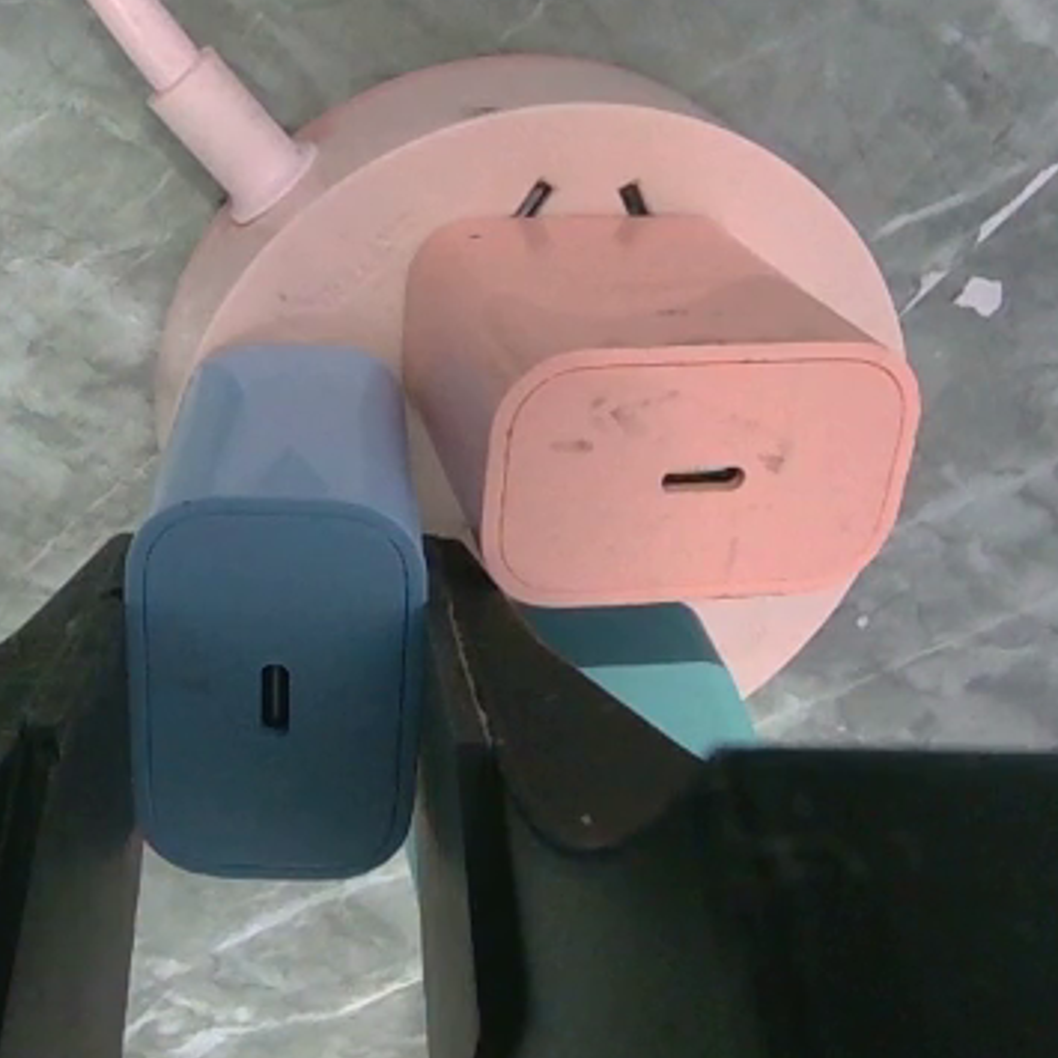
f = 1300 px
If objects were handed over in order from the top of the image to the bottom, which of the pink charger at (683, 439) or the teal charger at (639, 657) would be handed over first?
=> the pink charger
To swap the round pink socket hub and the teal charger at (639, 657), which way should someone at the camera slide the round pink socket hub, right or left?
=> right
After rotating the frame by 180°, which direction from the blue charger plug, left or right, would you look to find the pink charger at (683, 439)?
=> left
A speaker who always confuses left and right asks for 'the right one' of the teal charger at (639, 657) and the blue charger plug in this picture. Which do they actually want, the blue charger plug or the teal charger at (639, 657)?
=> the blue charger plug
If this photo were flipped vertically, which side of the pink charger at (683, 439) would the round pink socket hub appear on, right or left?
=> left
